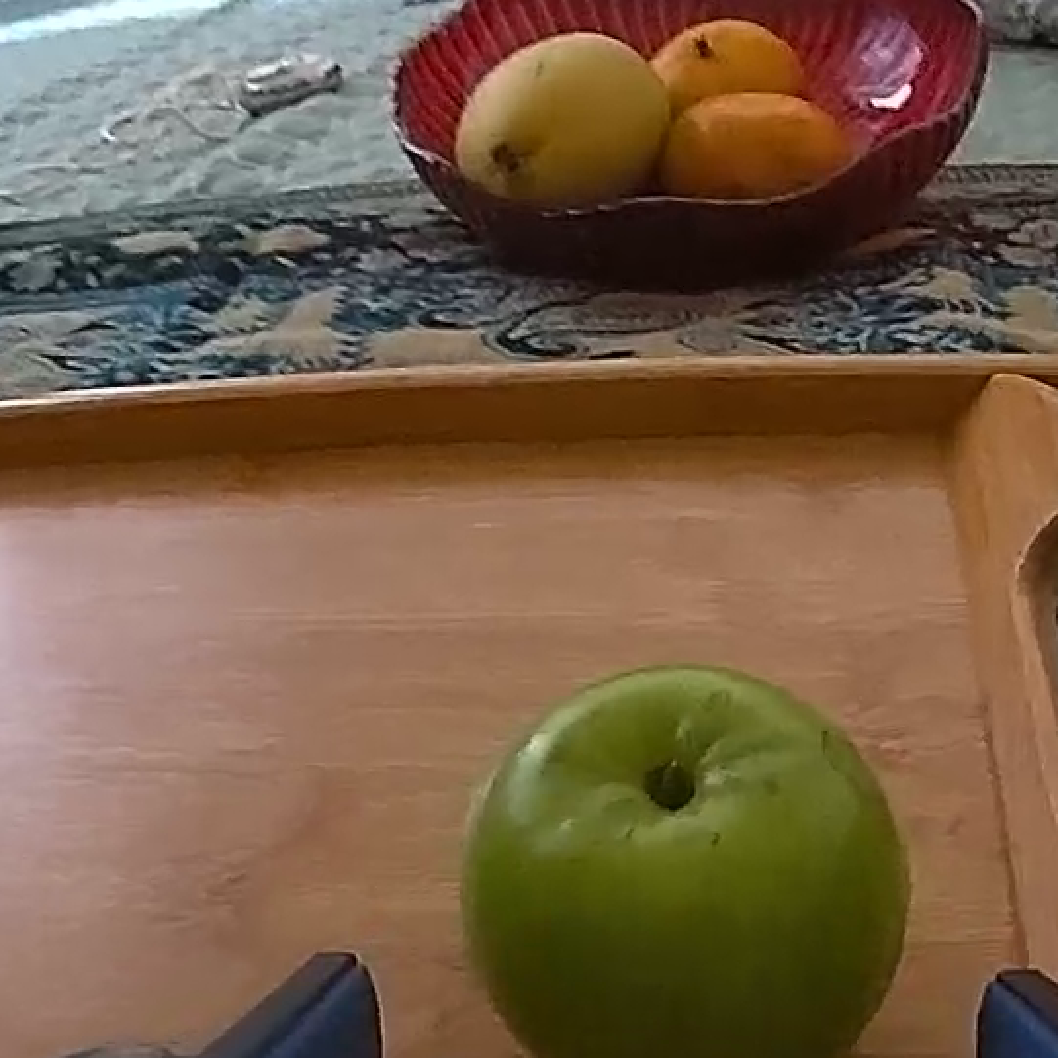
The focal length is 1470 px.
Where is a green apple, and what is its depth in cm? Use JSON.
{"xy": [687, 894], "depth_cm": 16.7}
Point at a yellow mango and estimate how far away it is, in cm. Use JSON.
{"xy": [560, 122], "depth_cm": 46.3}
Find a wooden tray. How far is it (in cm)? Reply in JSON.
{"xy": [233, 562], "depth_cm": 32.2}
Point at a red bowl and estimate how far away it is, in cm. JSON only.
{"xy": [898, 14], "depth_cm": 52.0}
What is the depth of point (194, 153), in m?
0.71
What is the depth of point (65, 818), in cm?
25.3
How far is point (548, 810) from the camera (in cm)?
17.5
